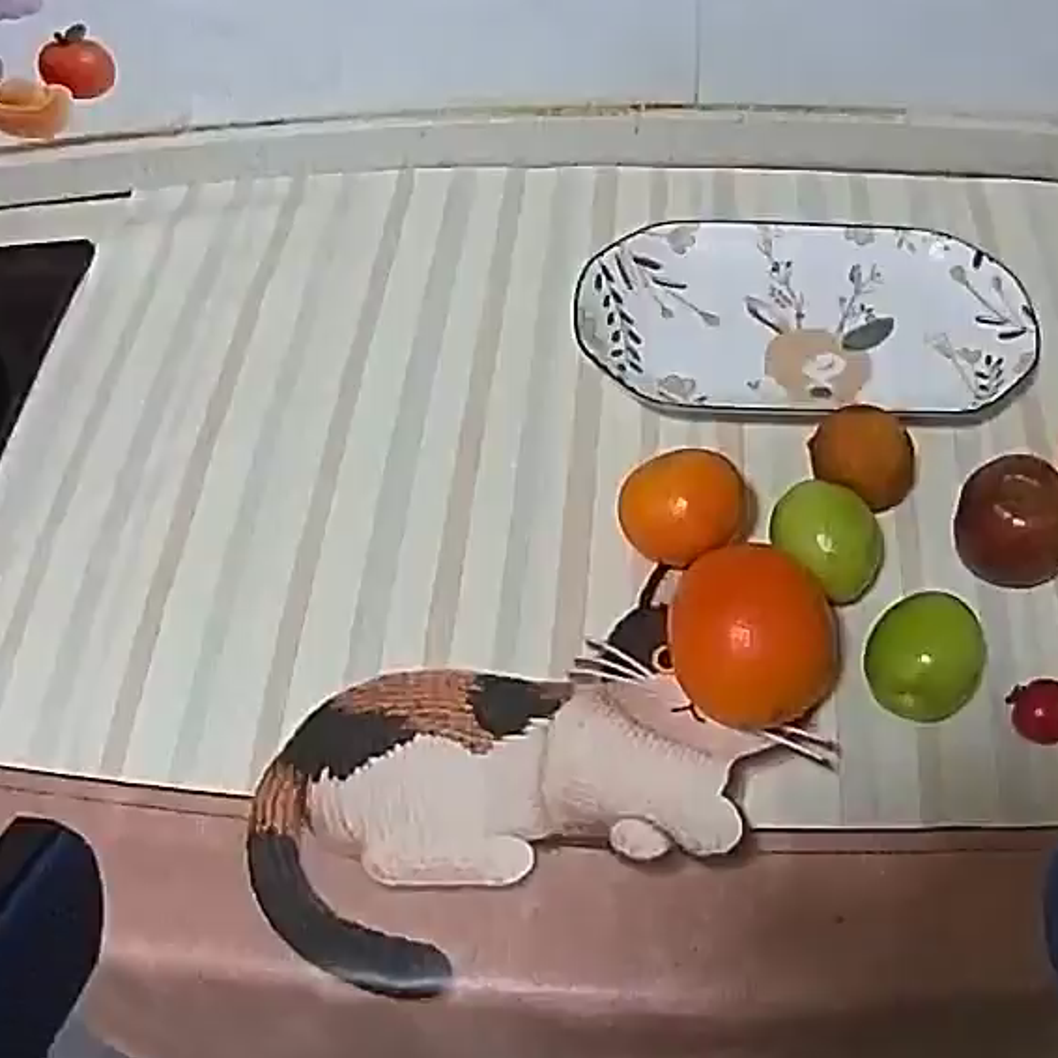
Horizontally in the image, the dark red apple is, relative to the oval patterned plate near (804, 318), to the right.
Looking at the image, the dark red apple is positioned relative to the oval patterned plate near (804, 318) in this vertical direction: down.
